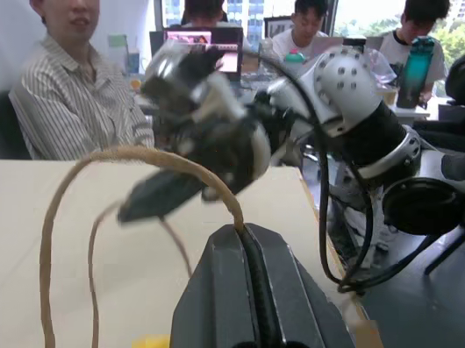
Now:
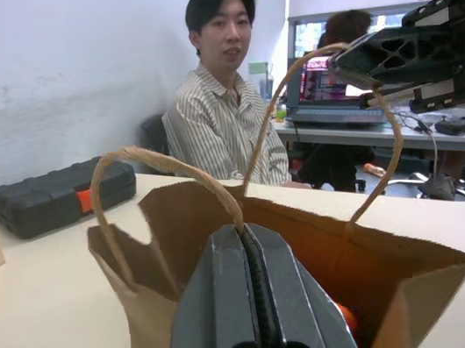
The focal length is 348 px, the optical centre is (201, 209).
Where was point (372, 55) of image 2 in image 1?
moved
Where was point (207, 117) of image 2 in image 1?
[59, 94]
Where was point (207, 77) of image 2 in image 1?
[56, 50]
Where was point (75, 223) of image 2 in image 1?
out of view
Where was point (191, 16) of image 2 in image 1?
out of view
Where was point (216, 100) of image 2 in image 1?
[67, 75]
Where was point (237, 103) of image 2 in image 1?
[92, 79]
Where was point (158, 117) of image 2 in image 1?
[3, 94]
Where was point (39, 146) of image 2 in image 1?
out of view
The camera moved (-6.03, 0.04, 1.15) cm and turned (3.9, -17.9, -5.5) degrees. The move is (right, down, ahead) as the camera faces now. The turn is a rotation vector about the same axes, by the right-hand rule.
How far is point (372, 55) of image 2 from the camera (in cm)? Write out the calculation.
In image 1: it moved, so can't triangulate
Depth by eye ≈ 19.0 cm
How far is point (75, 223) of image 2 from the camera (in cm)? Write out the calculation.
In image 1: out of view, so can't triangulate
Depth by eye ≈ 62.4 cm
